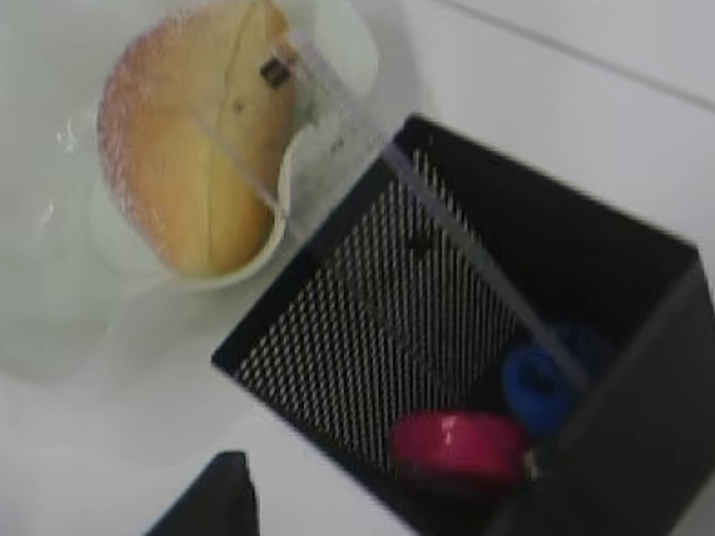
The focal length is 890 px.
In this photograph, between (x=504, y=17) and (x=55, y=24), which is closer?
(x=504, y=17)

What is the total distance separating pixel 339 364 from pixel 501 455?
4.8cm

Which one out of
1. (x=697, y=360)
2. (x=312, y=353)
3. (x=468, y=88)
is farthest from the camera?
(x=468, y=88)

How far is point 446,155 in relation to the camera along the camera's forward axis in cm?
19.6

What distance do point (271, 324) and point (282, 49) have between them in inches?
6.60

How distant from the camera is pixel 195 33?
1.051 ft

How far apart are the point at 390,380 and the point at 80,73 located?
248 mm

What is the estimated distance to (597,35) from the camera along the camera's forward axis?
32.4cm

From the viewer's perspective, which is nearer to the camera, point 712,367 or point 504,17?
point 712,367

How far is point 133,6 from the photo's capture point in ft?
1.312

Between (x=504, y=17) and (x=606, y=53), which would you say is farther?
(x=504, y=17)

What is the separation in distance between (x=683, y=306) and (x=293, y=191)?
15.2 cm

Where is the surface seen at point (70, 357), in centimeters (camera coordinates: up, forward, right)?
(-3.0, 30.5, -9.7)

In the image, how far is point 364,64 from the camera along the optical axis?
0.972 feet

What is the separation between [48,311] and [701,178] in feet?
0.802

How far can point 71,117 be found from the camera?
0.408 meters

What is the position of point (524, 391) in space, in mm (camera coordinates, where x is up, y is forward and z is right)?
(-34, 240, 46)

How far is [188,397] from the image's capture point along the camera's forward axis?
323mm

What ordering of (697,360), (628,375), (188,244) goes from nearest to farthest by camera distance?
(628,375)
(697,360)
(188,244)

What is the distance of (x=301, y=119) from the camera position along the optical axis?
0.332 m

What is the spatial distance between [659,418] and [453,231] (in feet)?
0.219

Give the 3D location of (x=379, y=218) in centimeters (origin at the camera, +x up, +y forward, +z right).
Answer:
(1.1, 20.0, 0.5)

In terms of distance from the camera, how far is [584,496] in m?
0.099
